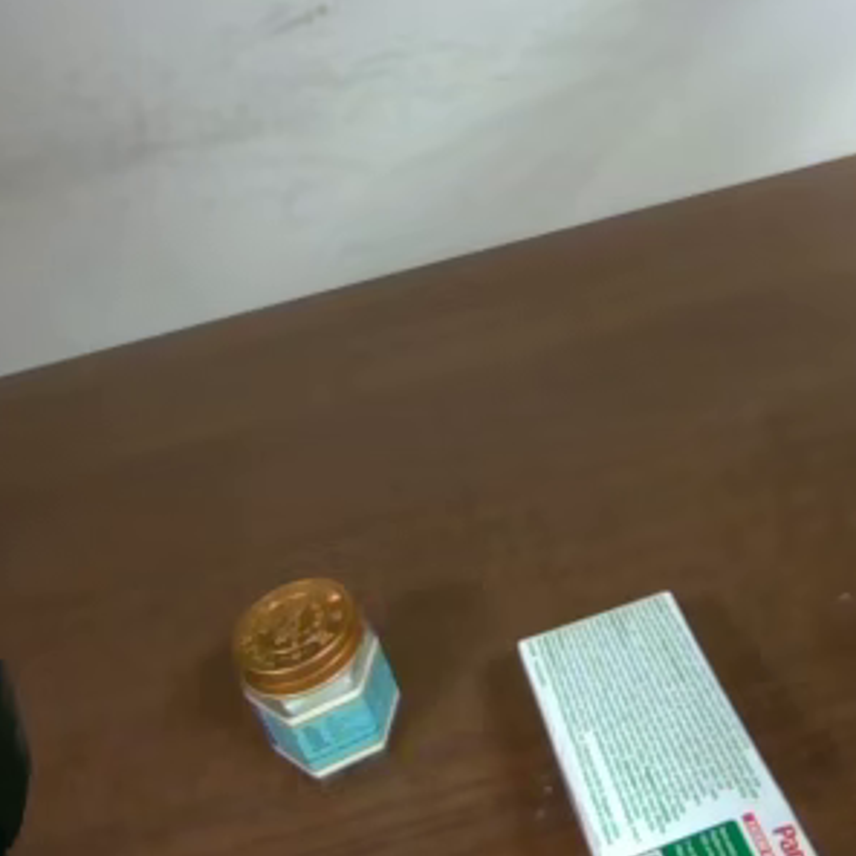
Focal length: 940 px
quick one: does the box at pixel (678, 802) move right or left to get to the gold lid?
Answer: Left.
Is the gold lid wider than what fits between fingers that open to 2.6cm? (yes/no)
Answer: Yes.
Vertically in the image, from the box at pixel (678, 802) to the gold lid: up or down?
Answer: Up.
